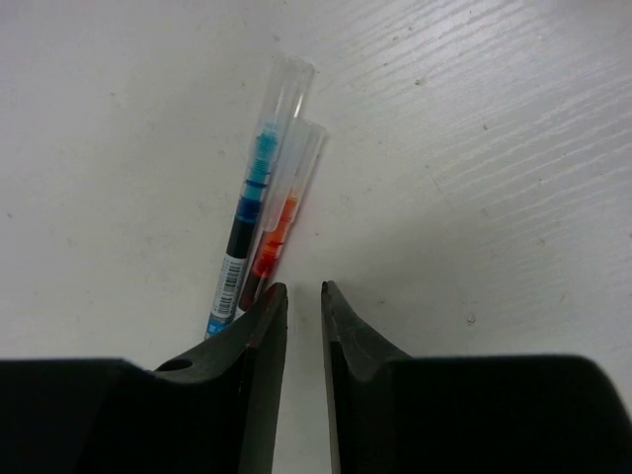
Can you tell how far the pen at (290, 78) is from the camera?

approximately 15.0cm

Is the pen at (290, 78) left or right of the gripper, and by how much?

left by 0.5cm

